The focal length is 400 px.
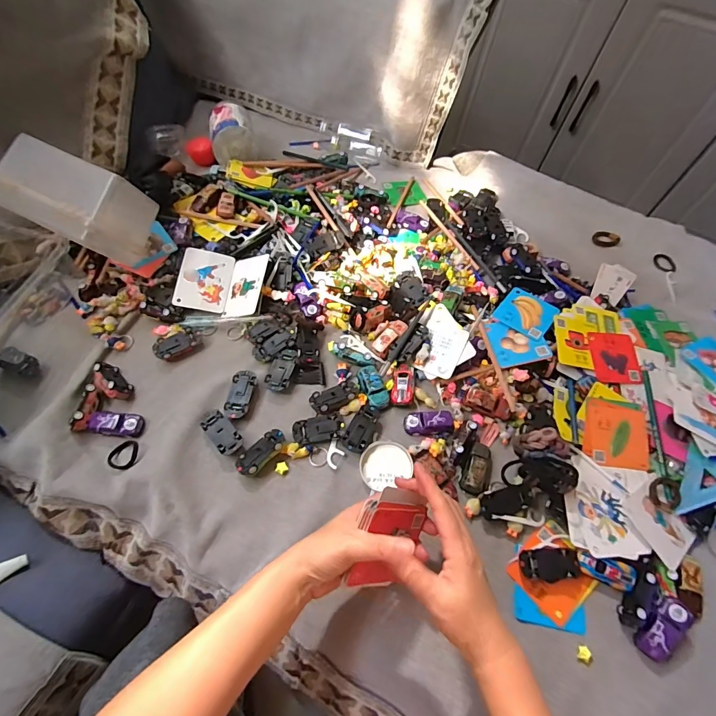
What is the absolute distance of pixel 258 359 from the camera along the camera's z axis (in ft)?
1.83

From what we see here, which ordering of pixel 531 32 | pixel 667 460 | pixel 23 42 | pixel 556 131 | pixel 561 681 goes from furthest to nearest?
1. pixel 556 131
2. pixel 531 32
3. pixel 23 42
4. pixel 667 460
5. pixel 561 681

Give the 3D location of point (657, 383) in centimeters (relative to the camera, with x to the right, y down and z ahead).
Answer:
(42.4, 3.6, 55.9)

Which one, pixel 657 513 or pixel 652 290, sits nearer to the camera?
pixel 657 513

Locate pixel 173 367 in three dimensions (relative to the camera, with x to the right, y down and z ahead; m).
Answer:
(-0.258, 0.013, 0.554)

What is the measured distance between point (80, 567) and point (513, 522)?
513 millimetres

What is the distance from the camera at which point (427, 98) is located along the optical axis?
0.73m

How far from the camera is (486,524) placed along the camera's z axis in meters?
0.46

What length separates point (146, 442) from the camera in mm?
498

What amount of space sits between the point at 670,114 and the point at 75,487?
150.6 centimetres

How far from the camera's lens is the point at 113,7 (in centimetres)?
68.1

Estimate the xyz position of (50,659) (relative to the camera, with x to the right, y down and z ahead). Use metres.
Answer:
(-0.325, 0.319, 0.418)

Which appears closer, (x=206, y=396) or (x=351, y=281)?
(x=206, y=396)

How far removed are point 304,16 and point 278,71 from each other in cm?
11.5

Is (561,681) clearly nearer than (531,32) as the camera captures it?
Yes

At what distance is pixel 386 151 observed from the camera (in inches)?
32.38

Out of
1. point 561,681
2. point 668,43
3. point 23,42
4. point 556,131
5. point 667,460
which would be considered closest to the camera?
point 561,681

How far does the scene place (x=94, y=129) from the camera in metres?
0.68

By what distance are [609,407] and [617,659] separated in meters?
0.28

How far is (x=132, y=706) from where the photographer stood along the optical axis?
29.0 centimetres

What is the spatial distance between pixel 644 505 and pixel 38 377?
79.1 cm

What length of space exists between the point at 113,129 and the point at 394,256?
0.55 m

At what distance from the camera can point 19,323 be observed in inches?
22.94
